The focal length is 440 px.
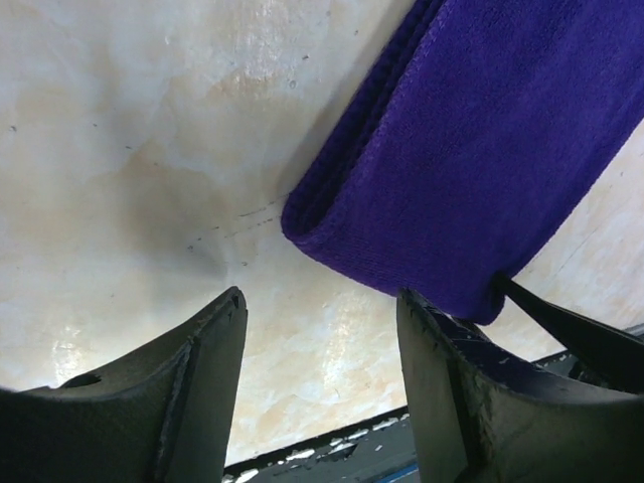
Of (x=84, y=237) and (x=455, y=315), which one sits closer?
(x=84, y=237)

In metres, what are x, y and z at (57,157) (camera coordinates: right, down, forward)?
(-0.069, -0.022, 0.112)

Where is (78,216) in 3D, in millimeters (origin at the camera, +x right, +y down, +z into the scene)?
(-69, -7, 122)

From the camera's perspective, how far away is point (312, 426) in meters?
0.233

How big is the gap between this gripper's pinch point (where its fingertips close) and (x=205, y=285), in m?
0.041

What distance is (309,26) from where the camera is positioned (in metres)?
0.127

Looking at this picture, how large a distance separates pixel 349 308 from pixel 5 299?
0.129m

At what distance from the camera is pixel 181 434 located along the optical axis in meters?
0.079

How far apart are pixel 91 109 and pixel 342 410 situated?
0.638 ft

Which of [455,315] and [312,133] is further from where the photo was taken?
[455,315]

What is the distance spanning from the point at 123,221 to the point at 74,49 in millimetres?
48

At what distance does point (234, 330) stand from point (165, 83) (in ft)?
0.233

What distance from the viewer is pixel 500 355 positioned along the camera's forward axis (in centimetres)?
9.0

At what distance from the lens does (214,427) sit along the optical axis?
0.342ft

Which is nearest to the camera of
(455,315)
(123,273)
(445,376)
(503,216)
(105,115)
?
(445,376)

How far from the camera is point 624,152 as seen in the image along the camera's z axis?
0.822ft

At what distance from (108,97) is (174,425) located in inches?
3.27

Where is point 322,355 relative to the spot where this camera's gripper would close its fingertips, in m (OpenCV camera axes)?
(0.001, 0.035, 0.058)

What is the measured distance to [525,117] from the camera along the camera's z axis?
17.8 centimetres

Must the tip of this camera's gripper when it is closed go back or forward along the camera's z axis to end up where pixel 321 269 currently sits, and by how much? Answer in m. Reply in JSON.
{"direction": "forward", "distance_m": 0.029}

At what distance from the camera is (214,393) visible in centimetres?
10.3

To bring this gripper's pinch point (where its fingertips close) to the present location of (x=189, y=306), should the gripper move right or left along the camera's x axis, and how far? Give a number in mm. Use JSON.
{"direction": "left", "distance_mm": 47}

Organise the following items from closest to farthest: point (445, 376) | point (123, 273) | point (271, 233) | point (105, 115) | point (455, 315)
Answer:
point (445, 376)
point (105, 115)
point (123, 273)
point (271, 233)
point (455, 315)

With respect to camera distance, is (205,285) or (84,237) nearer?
(84,237)

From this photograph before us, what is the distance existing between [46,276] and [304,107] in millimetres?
93

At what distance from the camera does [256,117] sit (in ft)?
0.435

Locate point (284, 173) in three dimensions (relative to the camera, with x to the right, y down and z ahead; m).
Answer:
(-0.013, -0.023, 0.147)
